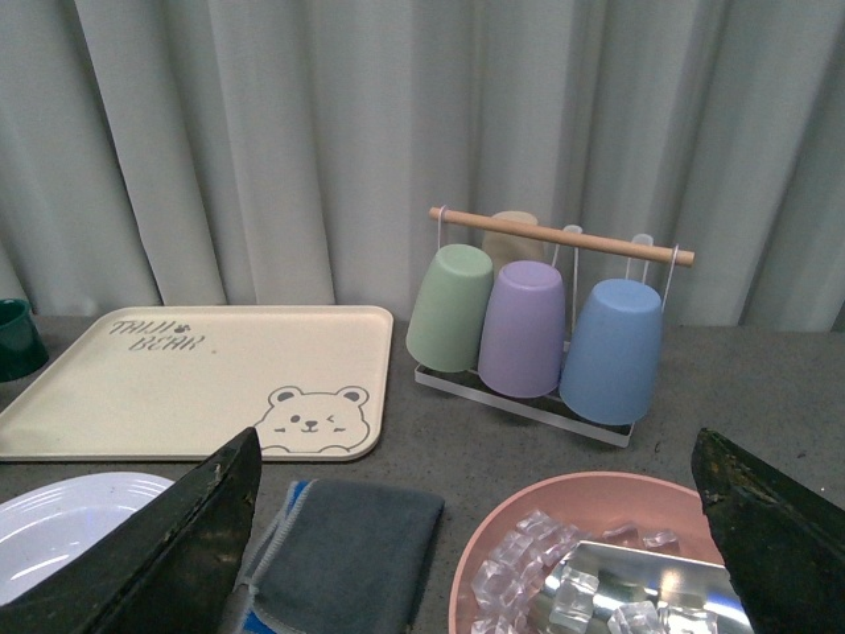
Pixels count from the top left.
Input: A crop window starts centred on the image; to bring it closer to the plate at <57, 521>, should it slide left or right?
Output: left
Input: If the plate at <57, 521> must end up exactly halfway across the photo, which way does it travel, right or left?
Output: right
